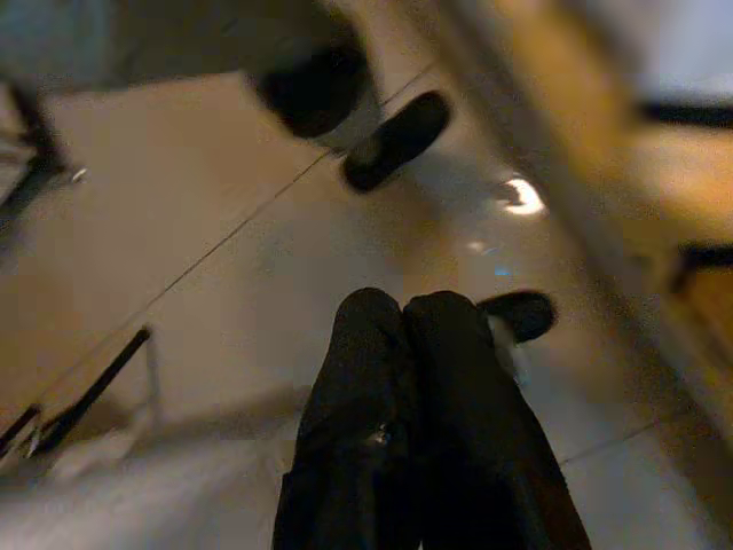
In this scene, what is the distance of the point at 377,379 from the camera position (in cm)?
6.4

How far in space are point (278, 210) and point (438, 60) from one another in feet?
1.113

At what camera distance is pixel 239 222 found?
0.806 m

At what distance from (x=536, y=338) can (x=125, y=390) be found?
80.2 cm

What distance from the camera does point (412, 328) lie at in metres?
0.083

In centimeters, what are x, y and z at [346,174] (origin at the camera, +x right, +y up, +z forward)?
(-3.8, 14.5, 70.5)

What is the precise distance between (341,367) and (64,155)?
1.140 m

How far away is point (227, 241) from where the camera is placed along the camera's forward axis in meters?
0.819

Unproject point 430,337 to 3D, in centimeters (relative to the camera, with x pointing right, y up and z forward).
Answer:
(1.0, -1.1, 7.8)

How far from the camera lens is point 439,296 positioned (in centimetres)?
9.3

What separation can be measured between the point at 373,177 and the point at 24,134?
0.748 metres

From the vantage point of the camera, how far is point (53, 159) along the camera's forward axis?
0.945 m

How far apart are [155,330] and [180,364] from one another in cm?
8.9

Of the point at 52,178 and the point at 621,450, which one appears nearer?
the point at 621,450

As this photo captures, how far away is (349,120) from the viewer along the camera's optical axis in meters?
0.408

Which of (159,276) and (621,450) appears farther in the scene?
(159,276)

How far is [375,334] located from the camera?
73 millimetres

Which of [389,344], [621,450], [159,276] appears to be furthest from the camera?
[159,276]

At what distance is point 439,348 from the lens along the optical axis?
0.075 metres

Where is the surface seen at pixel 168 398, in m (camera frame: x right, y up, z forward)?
(-0.391, -0.248, 0.888)

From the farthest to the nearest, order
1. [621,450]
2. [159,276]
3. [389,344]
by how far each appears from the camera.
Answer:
1. [159,276]
2. [621,450]
3. [389,344]

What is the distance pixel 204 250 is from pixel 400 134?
42.2 cm
